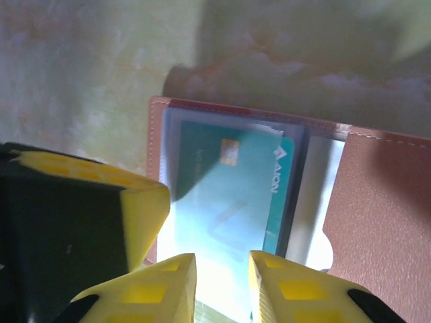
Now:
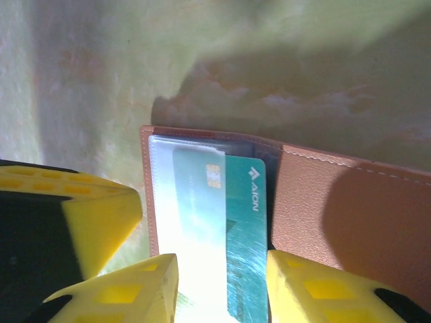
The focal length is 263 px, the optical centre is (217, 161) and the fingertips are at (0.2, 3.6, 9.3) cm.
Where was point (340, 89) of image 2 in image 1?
[418, 74]
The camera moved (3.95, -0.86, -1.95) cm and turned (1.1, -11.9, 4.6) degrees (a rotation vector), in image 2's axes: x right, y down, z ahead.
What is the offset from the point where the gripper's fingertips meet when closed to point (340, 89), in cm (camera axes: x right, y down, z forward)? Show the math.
In image 1: (418, 74)
Lens distortion: small
With the camera's turn undone = (418, 74) rotated by (-1.1, 11.9, -4.6) degrees = (510, 40)
Parallax in x = 510 - 340 = 170 px
Pixels from centre = 510 - 217 = 293 px
Depth = (focal length · move right - pixels from centre · move ahead) / parallax = (263 · 3.95 - 293 · (-1.95)) / 170 = (1038.85 - (-571.35)) / 170 = 1610.2 / 170 = 9.5 cm
Right of the camera = (x - centre x) · depth / focal length = (340 - 217) · 9.5 / 263 = 4.4 cm
Down from the camera = (y - centre y) · depth / focal length = (89 - 161) · 9.5 / 263 = -2.6 cm
Offset = (right, down, depth) - fingertips = (4.4, -2.6, 9.5) - (0.2, 3.6, 9.3) = (4.2, -6.2, 0.2) cm
Would closing now pinch that exact spot? no
